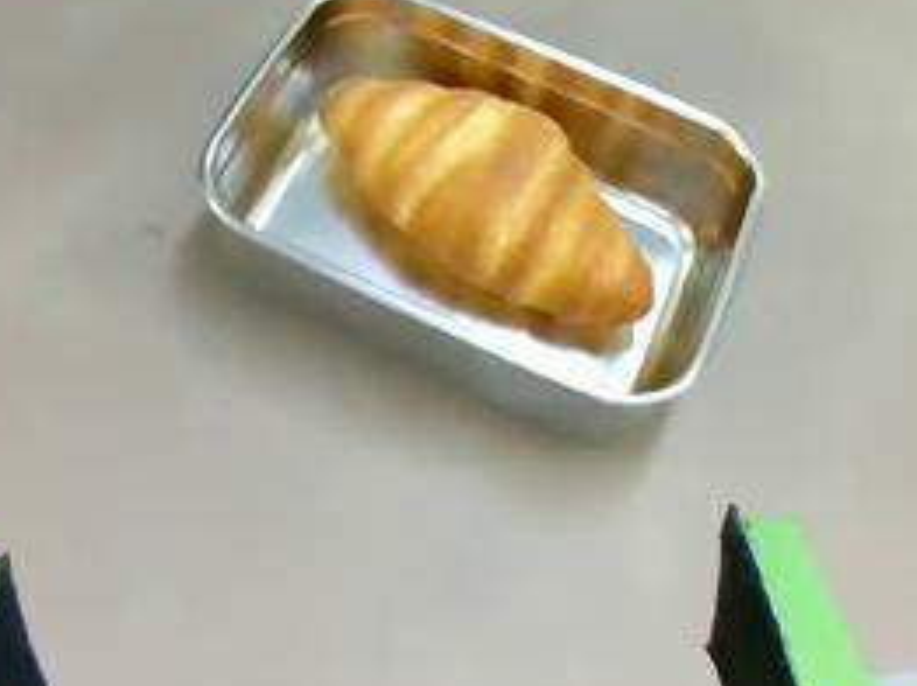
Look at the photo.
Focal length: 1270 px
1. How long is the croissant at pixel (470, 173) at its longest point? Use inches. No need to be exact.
Roughly 6 inches.
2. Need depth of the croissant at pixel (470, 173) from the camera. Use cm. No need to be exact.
Roughly 46 centimetres.
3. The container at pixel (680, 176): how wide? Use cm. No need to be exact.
Roughly 13 centimetres.
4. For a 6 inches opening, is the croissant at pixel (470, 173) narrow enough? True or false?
True.
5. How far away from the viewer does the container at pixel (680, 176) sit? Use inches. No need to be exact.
Roughly 19 inches.
